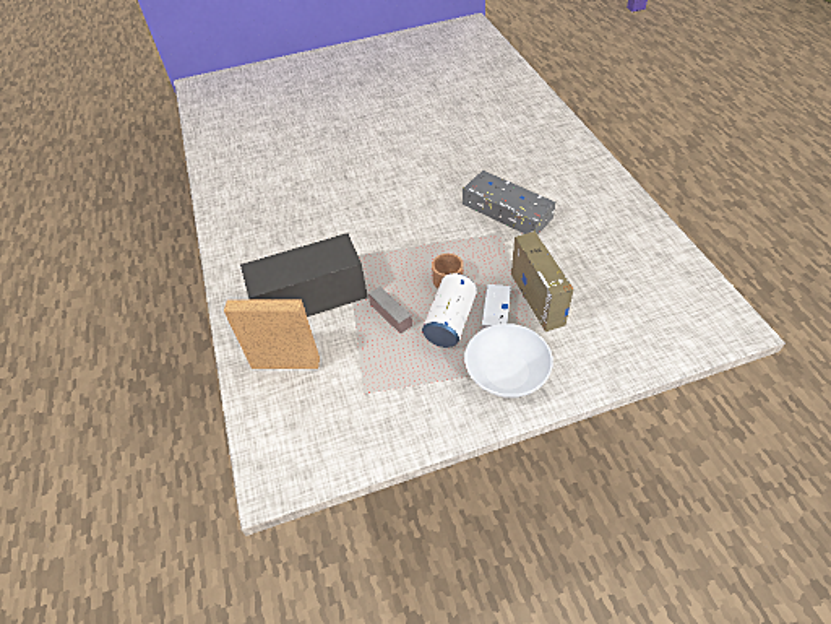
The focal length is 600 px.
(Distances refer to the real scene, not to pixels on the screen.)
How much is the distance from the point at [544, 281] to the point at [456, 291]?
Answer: 14.9cm.
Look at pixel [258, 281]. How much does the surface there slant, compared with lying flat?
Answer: 0°.
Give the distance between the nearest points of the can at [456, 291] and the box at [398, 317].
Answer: 2.9cm.
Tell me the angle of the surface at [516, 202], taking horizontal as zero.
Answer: 1°.
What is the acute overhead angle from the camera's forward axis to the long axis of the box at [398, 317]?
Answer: 35°.
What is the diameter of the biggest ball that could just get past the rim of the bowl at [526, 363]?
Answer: 13.6cm.
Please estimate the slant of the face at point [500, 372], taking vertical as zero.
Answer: 90°.
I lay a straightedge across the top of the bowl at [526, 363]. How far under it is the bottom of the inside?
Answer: 3.6cm.
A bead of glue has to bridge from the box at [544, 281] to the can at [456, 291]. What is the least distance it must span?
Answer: 8.6cm.
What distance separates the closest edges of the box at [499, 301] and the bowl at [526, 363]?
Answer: 1.3cm.
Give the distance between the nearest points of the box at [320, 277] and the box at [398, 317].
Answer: 1.6cm.
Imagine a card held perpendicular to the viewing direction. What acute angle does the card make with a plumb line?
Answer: 51°.
